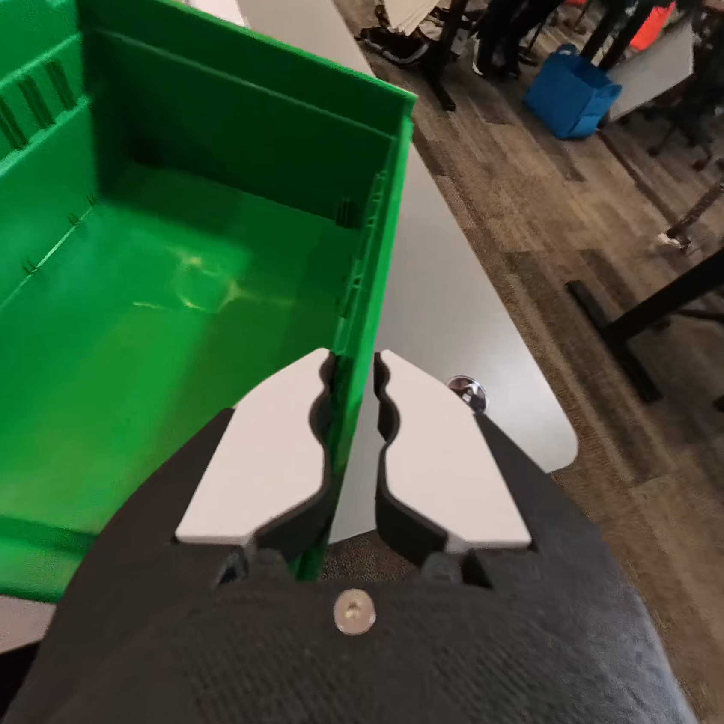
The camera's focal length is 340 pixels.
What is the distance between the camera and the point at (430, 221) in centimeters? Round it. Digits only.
34

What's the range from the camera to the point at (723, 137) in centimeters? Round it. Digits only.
298

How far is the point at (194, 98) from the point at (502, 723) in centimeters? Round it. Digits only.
31

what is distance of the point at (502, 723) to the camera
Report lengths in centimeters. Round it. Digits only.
4

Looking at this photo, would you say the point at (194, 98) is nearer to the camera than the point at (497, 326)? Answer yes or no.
yes

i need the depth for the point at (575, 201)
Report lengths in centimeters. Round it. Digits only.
189

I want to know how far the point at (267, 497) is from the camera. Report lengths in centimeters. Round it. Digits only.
7

